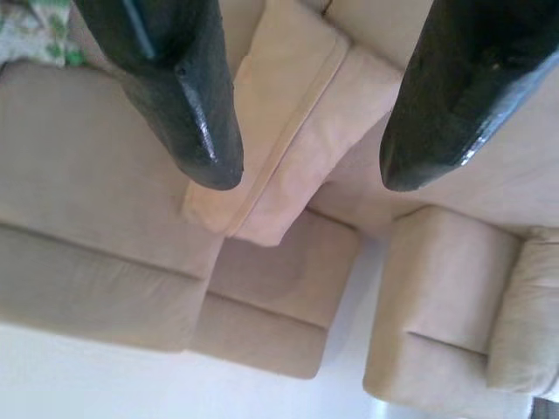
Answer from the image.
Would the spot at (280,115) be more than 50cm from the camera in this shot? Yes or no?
Yes.
